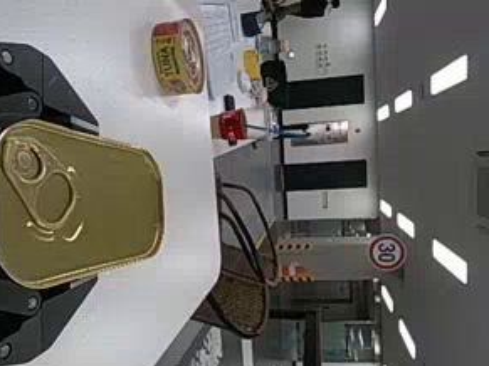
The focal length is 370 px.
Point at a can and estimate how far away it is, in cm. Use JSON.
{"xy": [177, 54], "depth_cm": 35.7}
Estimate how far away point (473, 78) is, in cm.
398.6
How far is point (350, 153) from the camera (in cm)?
872.5
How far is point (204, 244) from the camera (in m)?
0.498
